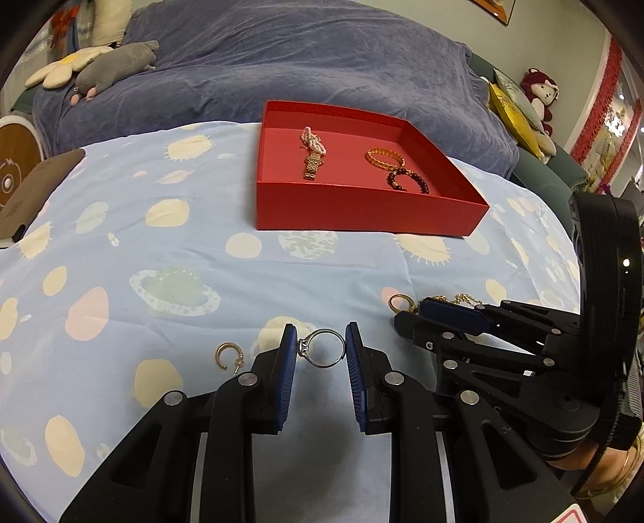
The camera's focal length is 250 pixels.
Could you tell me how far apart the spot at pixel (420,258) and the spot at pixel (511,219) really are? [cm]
Approx. 27.9 centimeters.
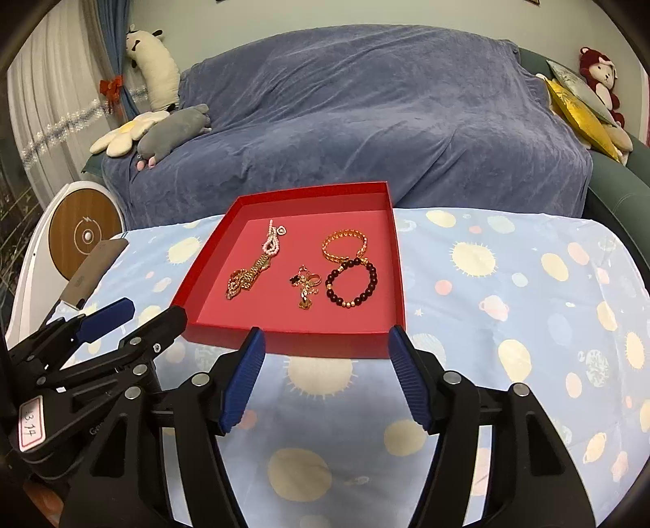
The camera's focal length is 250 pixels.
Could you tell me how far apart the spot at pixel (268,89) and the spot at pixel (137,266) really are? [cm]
Approx. 103.7 centimeters.
